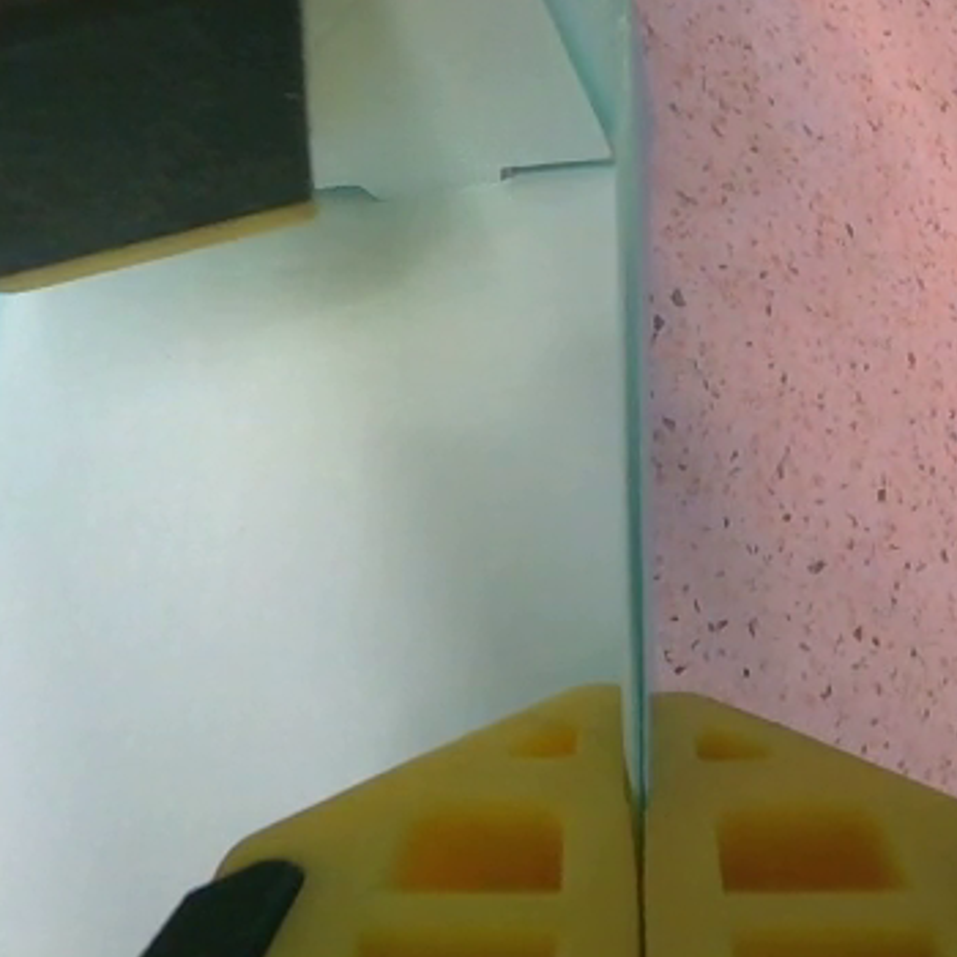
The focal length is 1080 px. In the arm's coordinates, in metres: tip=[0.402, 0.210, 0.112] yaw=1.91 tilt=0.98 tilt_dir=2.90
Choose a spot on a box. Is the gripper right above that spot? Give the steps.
Box: pixel (296, 556)
Spot straight below the gripper: (269, 722)
Offset right in the picture: about 0.002 m
Offset up in the picture: about 0.025 m
Picture right, in the arm's axes = (cos(yaw), sin(yaw)) = (cos(1.91), sin(1.91)) = (-0.333, 0.943)
Picture up, in the arm's axes = (-sin(yaw), cos(yaw)) = (-0.943, -0.333)
Move = offset right * picture right + offset up * picture up = 0.002 * (-0.333, 0.943) + 0.025 * (-0.943, -0.333) = (-0.024, -0.006) m
Goal = tip + move = (0.402, 0.210) + (-0.024, -0.006) = (0.378, 0.204) m
Distance to move = sqrt((-0.024)^2 + (-0.006)^2) = 0.025 m
Lined up (within 0.02 m)? 0.025 >= 0.02, so no
